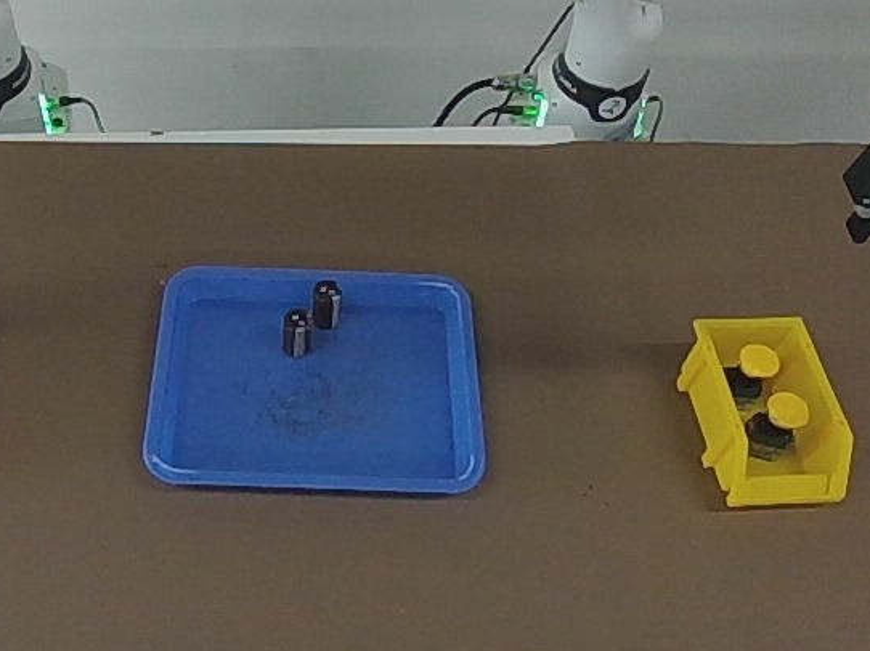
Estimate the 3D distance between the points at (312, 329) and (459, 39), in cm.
107.4
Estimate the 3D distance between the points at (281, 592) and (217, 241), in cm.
43.0
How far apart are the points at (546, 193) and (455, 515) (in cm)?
45.5
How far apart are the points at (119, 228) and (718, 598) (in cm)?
74.4
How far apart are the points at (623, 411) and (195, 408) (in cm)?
44.4
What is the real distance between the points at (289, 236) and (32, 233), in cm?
30.0
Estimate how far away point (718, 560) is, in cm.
92.6
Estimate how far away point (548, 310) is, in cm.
110.3
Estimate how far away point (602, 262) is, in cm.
113.7
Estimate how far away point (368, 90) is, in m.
1.992
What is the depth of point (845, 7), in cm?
185.7
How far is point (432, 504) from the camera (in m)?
0.961
